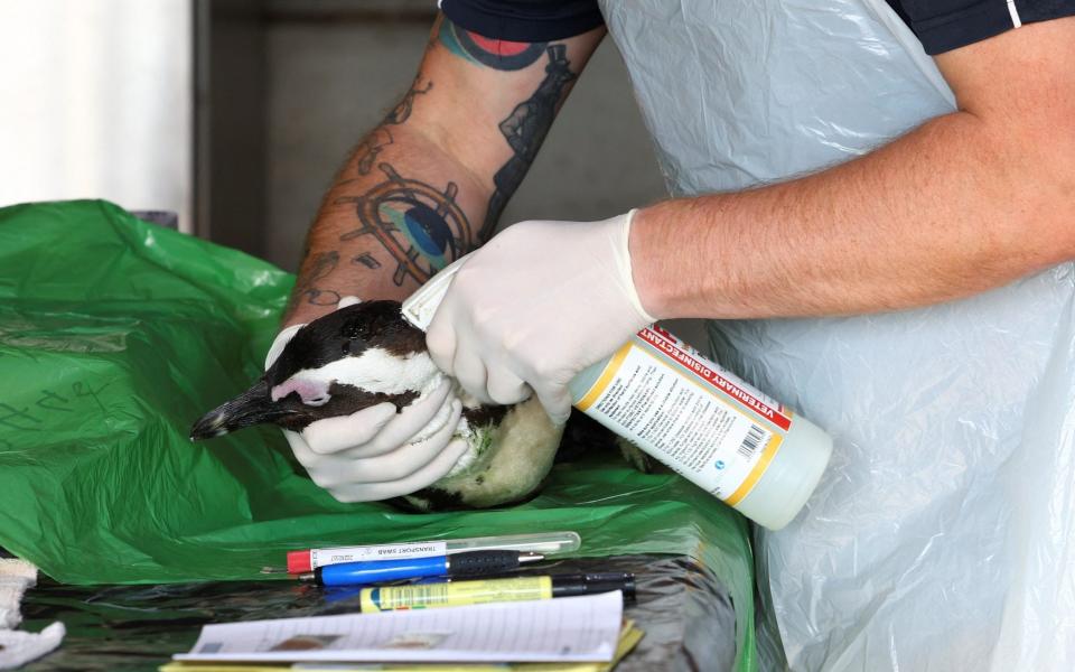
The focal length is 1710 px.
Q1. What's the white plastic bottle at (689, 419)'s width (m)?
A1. Just about 0.066 m.

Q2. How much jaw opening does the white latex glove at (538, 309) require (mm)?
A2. About 95 mm across.

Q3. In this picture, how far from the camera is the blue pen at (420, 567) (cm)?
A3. Maybe 93.2 cm.

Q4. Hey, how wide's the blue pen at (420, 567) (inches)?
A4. Somewhere near 0.4 in.

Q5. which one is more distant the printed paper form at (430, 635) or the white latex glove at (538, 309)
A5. The white latex glove lies farther out.

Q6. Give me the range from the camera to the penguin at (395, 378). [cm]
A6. 104.2 cm.

